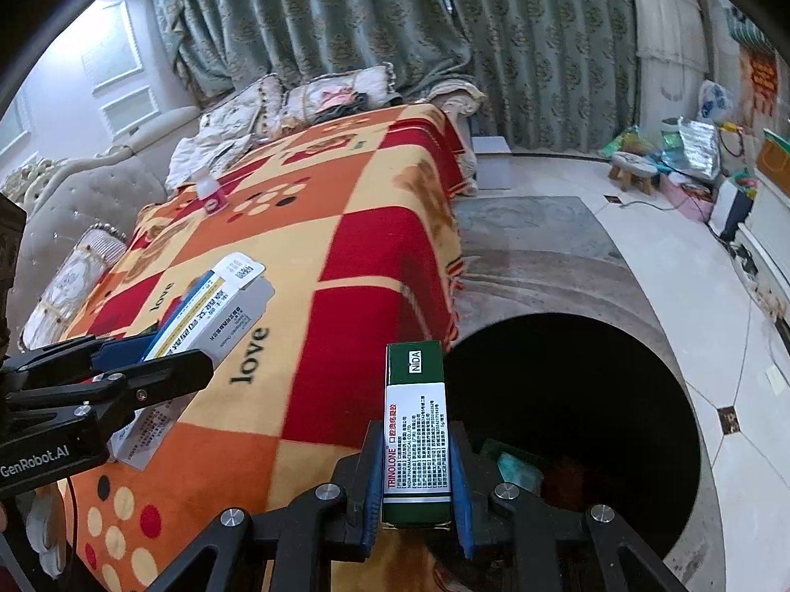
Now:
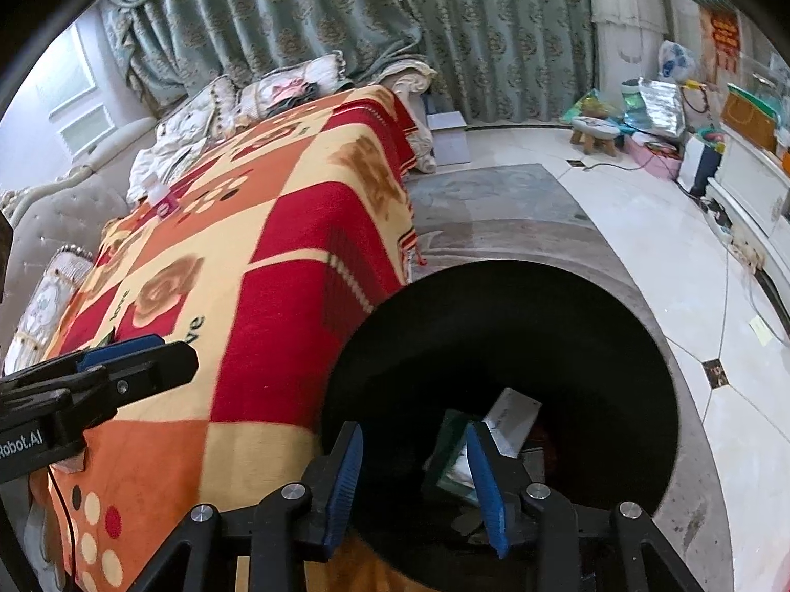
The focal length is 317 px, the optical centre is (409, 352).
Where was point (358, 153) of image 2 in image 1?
[420, 178]
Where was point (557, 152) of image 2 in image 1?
[595, 186]
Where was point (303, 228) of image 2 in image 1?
[374, 253]
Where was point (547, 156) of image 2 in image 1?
[585, 189]
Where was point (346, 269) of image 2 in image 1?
[414, 300]
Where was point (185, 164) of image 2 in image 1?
[228, 158]
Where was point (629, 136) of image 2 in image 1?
[665, 176]
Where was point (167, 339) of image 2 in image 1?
[225, 346]
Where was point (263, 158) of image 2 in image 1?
[318, 168]
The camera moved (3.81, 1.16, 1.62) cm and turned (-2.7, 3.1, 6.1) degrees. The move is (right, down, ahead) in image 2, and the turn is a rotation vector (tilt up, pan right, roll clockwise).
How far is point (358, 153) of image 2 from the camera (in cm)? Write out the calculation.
Match in image 1: (420, 178)
Lens distortion: too large to triangulate
Depth by eye ≈ 37.0 cm
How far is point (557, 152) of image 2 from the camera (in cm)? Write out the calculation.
Match in image 1: (595, 186)
Lens distortion: too large to triangulate
Depth by eye ≈ 121.3 cm
